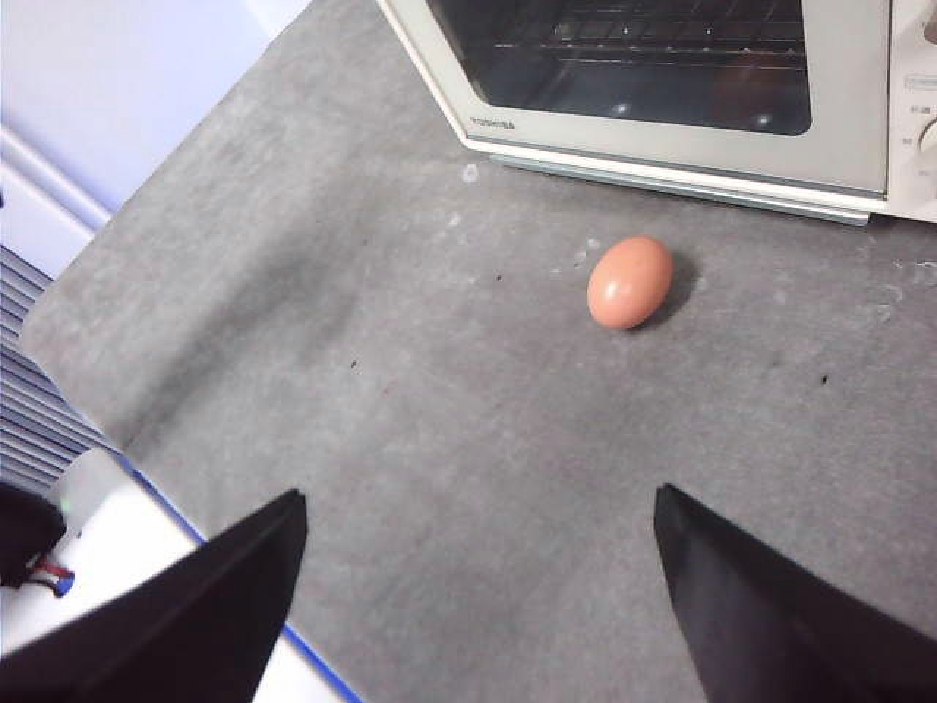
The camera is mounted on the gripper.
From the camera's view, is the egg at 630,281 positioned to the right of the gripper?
Yes.
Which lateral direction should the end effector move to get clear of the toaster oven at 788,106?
Left.
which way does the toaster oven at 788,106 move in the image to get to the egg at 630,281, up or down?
Down.
